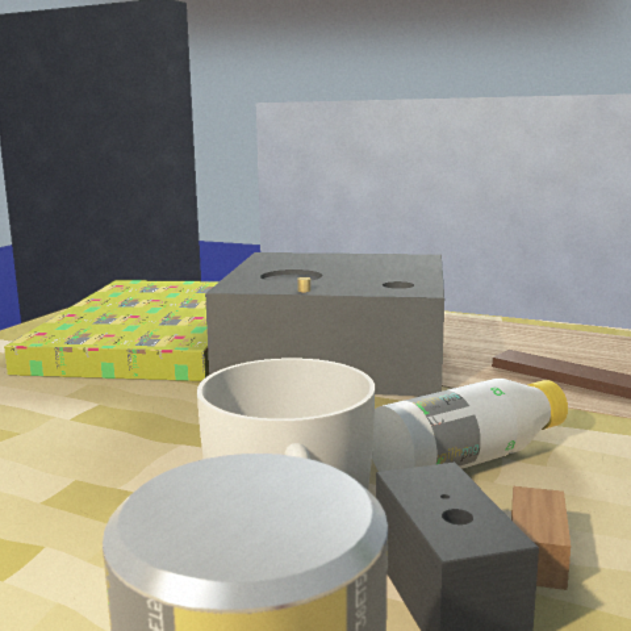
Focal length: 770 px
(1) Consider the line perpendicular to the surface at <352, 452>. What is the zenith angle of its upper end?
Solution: about 87°
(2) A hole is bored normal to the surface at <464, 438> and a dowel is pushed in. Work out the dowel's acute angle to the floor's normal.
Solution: about 77°
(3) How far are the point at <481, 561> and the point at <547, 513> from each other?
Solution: about 8.7 cm
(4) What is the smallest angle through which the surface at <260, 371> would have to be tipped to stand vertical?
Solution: about 0°
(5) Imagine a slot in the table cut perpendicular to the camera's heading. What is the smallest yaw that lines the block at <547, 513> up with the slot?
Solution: about 76°
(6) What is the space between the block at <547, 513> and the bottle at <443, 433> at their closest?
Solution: about 4.6 cm
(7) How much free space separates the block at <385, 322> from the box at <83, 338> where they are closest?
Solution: about 0.7 cm
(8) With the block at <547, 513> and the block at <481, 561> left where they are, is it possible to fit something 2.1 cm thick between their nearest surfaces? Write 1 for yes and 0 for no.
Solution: 0
